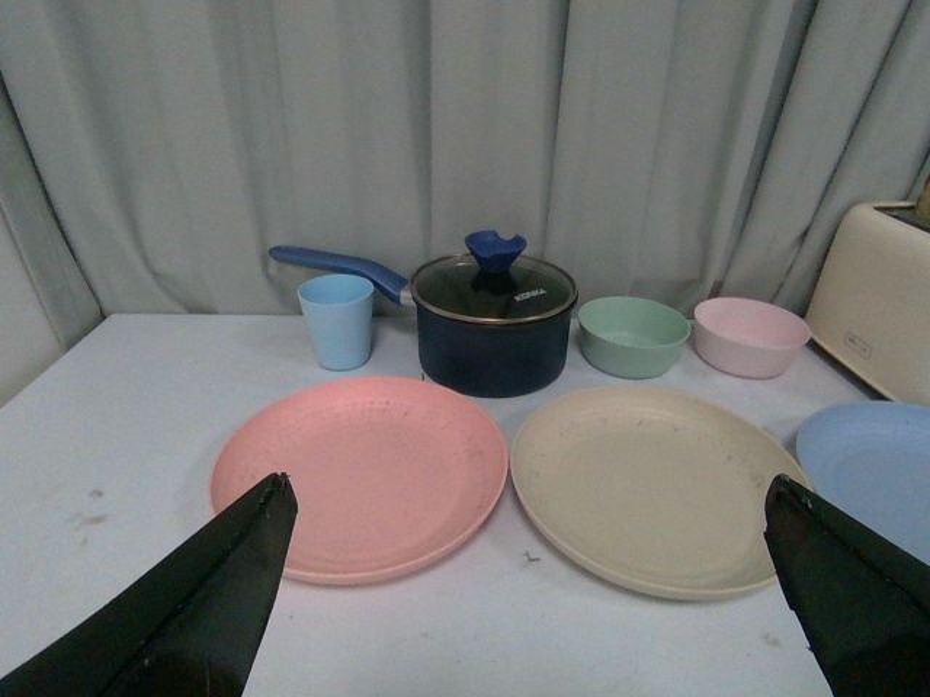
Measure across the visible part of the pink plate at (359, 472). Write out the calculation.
Physical size: about 22.1 cm
Opposite edges: (209, 489), (506, 472)
Size in the image = sqrt((506 - 209)^2 + (489 - 472)^2) = 297 px
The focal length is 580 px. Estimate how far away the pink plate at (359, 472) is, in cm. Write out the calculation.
Distance from the camera = focal length * physical size / size in the image = 580 * 22.1 / 297 = 43.2 cm
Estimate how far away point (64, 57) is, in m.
0.529
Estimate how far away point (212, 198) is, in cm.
61.2
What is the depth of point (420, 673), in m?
0.336
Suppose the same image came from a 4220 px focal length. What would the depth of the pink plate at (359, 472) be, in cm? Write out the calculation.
Distance from the camera = focal length * physical size / size in the image = 4220 * 22.1 / 297 = 314.0 cm
